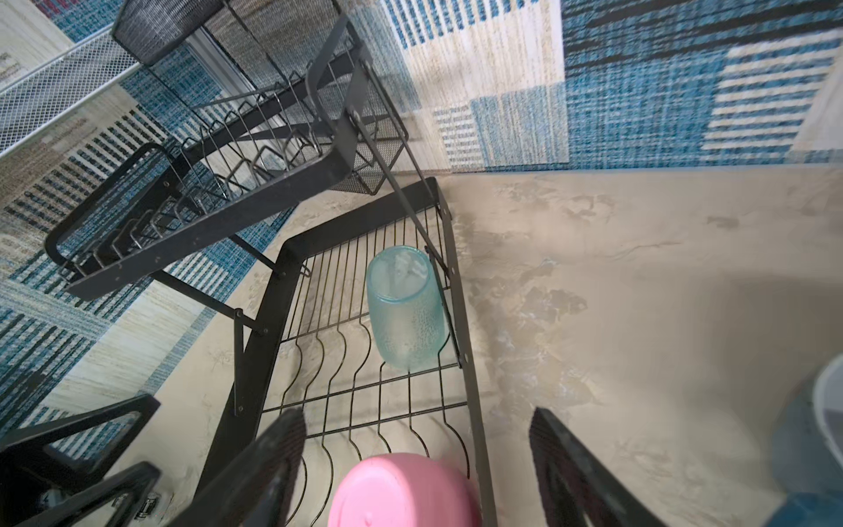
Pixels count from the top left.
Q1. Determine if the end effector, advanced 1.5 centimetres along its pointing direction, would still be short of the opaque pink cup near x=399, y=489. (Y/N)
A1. Y

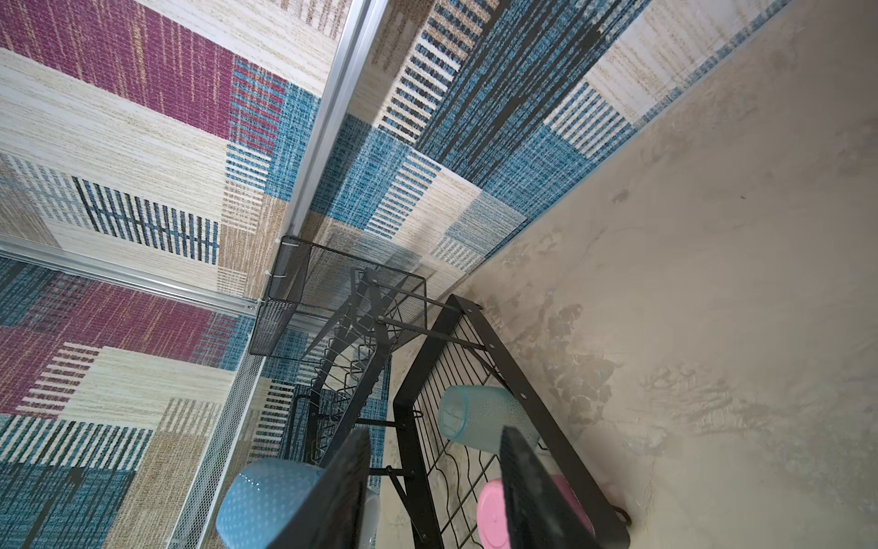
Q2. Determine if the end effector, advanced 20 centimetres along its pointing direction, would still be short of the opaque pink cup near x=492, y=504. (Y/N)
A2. N

